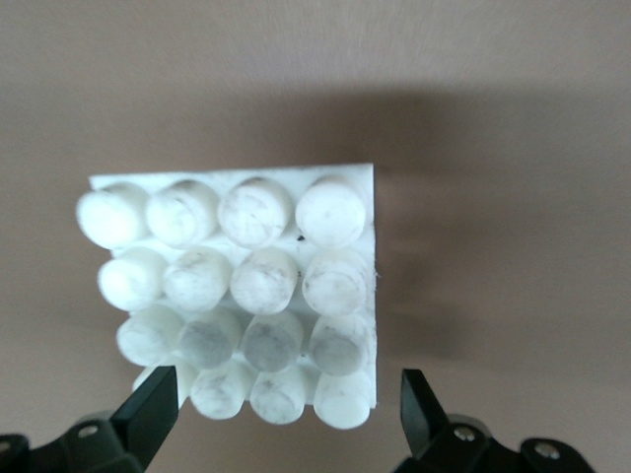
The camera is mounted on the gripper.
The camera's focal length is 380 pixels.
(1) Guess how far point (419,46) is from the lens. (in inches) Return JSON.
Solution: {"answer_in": 5.6}
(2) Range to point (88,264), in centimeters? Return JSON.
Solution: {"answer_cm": 20.3}
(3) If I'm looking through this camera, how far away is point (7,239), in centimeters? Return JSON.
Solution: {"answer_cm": 20.4}
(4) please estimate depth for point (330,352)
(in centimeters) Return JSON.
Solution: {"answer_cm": 16.6}
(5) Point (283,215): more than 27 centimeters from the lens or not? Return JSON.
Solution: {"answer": false}
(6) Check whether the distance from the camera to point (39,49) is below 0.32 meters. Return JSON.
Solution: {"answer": true}
